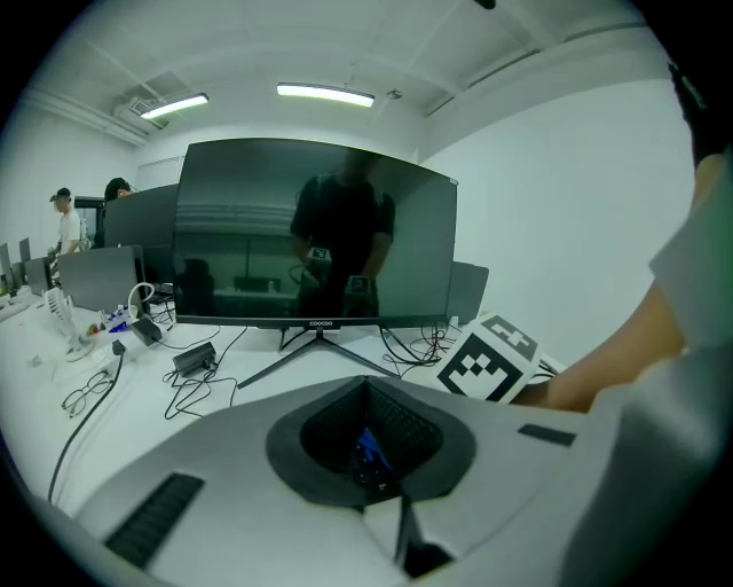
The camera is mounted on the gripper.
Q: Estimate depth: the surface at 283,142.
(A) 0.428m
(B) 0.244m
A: B
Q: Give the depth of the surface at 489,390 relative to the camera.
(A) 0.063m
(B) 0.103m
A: B
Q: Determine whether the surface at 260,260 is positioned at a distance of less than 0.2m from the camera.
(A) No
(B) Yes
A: A
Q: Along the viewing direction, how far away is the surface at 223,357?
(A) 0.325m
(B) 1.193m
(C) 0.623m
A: A
